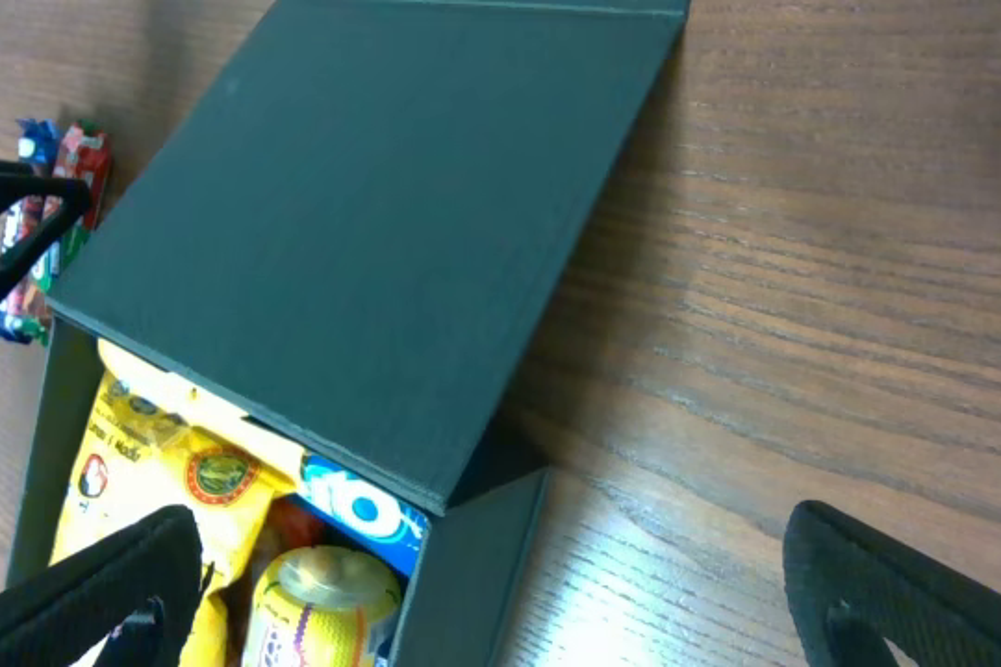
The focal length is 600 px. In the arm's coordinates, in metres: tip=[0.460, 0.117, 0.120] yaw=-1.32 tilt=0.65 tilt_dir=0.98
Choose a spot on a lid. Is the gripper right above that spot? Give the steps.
Lid: at (317, 265)
Spot straight below the gripper: (653, 445)
Offset right in the picture ≈ -0.099 m
Offset up in the picture ≈ 0.060 m
Picture right, in the arm's axes = (cos(yaw), sin(yaw)) = (cos(-1.32), sin(-1.32)) = (0.248, -0.969)
Picture up, in the arm's axes = (-sin(yaw), cos(yaw)) = (0.969, 0.248)
Move = offset right × picture right + offset up × picture up = -0.099 × (0.248, -0.969) + 0.060 × (0.969, 0.248) = (0.034, 0.111) m
Goal = tip + move = (0.460, 0.117) + (0.034, 0.111) = (0.494, 0.228) m
Length of the move = √(0.034² + 0.111²) = 0.116 m
Lined up (within 0.02 m)? 0.116 ≥ 0.02, so no
